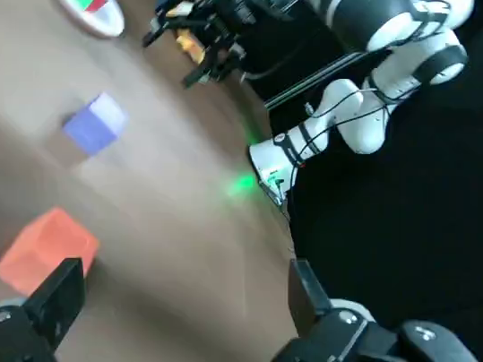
(1) Operator question: is the purple block at (x=99, y=124) to the gripper's left in this view? Answer yes or no.
Solution: yes
(2) The gripper needs to line up with the orange foam block at (x=55, y=237); what side-to-side move does that take? Answer in a sentence.
Solution: The horizontal offset in the image from the tool tip to the orange foam block at (x=55, y=237) is 0.15 meters left.
(3) would 0.54 meters of forward travel leave the gripper short of the purple block at (x=99, y=124)
Answer yes or no.
Solution: no
(4) From the fingertips, how far forward (along the gripper axis) is the orange foam block at (x=55, y=237)? Answer in a sentence.
Solution: Ignoring sideways offset, the orange foam block at (x=55, y=237) is ahead of the fingertips along the approach axis by 0.18 meters.
